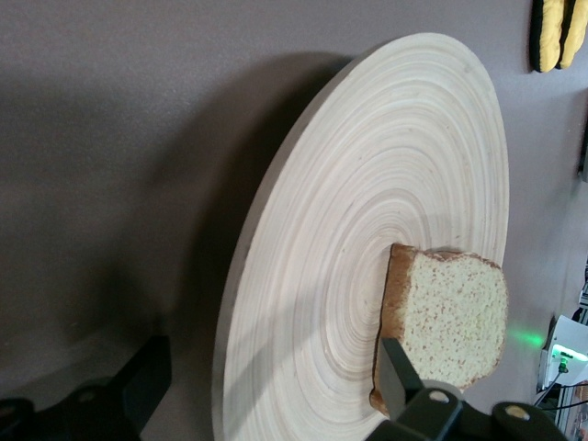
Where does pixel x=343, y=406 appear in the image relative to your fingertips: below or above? Pixel x=343, y=406 appears below the fingertips in the image.
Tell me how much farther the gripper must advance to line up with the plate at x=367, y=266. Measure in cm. 6.6 centimetres in the pointing direction.
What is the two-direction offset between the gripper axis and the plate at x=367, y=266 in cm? I'd say 5.5 centimetres to the right and 3.0 centimetres up.
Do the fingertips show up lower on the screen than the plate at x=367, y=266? Yes.
